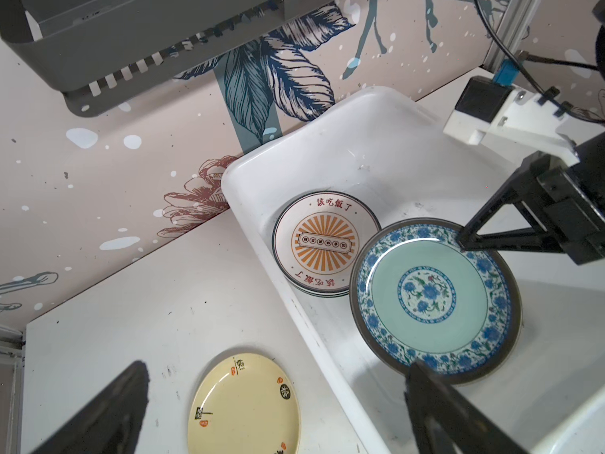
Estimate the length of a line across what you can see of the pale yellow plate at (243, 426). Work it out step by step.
Physical size ~ 14.9 cm
Edge pixels: (191, 408), (298, 408)
Size in the image = 298 - 191 = 107 px
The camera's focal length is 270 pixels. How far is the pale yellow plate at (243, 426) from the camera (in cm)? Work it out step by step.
Distance = focal length * physical size / size in the image = 270 * 14.9 / 107 = 37.6 cm
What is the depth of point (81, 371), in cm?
44.3
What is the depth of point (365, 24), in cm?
46.4
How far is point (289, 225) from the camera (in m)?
0.48
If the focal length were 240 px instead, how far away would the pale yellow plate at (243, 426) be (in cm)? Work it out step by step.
Distance = focal length * physical size / size in the image = 240 * 14.9 / 107 = 33.4 cm
